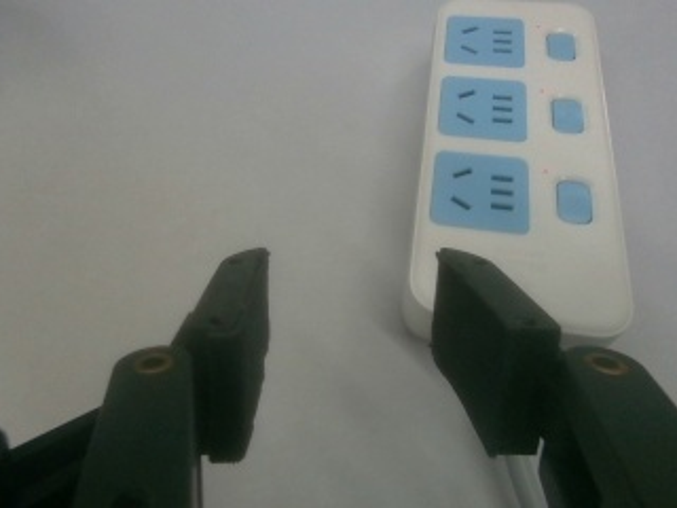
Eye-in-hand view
| proximity winner point 563,39 vs point 515,430 | Point 515,430 |
| closer to viewer point 496,41 vs point 449,331 | Point 449,331 |
| lens-to-point 233,77 distance | 0.247 m |
| range point 608,56 to point 458,316 | 0.225 m |
| point 449,331 → point 563,39 length | 0.179 m |
| measured depth of point 608,56 | 0.245 m |
| point 458,316 distance to camera | 0.090 m |
